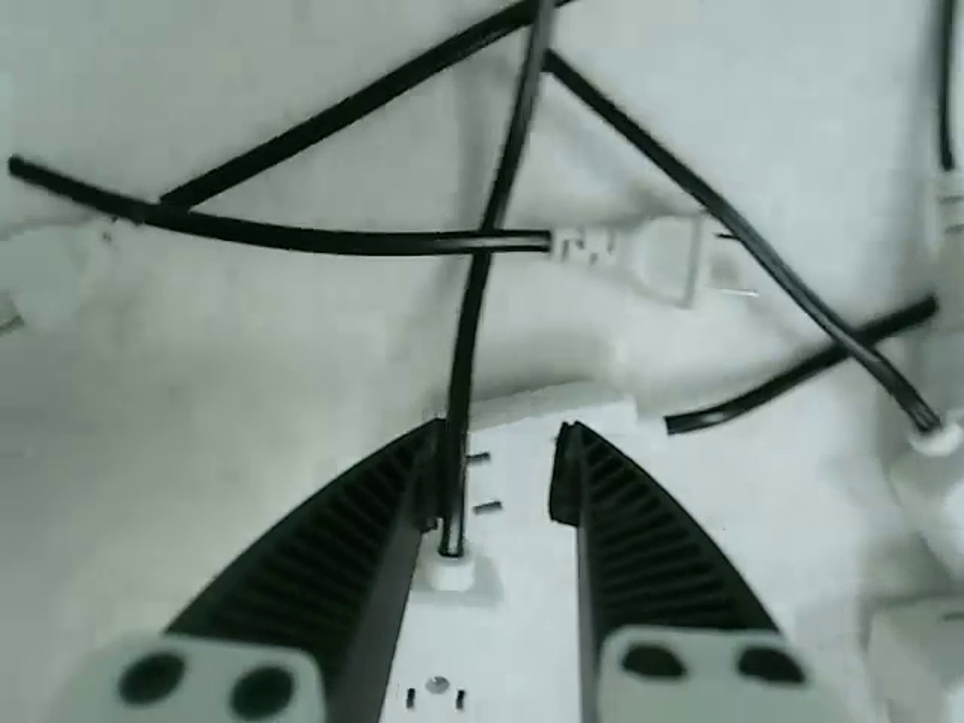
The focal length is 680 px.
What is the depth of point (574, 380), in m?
0.183
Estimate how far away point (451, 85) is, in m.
0.170
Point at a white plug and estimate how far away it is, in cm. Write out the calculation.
Pixel: (671, 256)
Endpoints: (646, 221), (655, 297)
Size in pixels = √((655 - 646)² + (297 - 221)²) = 77 px
Real size ≈ 1.9 cm
Distance from the camera = focal length × real size / size in pixels = 680 × 1.9 / 77 = 16.8 cm
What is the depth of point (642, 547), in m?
0.097
